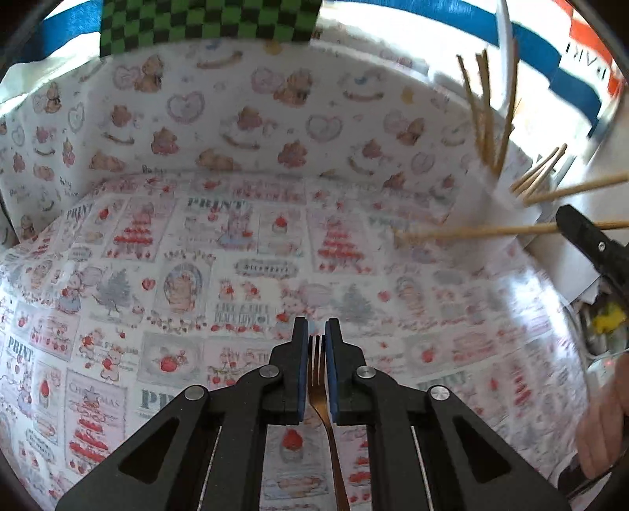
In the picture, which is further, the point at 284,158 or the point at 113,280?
the point at 284,158

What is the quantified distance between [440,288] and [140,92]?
331 millimetres

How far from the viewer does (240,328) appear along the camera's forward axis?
0.141m

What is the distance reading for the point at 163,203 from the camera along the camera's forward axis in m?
0.187

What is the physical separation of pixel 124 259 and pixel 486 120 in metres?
0.315

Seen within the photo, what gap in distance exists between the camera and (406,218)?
258 mm

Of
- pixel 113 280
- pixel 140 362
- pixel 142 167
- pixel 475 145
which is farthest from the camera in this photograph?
pixel 475 145

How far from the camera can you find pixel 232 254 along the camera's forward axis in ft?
0.569

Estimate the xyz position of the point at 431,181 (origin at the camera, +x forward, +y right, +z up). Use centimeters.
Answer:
(28.2, 15.8, 10.8)

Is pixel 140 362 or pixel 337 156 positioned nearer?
pixel 140 362

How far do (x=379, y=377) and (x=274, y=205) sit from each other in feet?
0.590

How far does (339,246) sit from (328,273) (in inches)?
1.26

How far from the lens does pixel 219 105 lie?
0.168 m

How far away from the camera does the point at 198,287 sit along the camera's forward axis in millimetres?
151

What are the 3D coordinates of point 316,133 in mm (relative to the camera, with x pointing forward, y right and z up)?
(212, 3, 126)

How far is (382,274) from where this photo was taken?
0.647 ft

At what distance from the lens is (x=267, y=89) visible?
16.6 centimetres
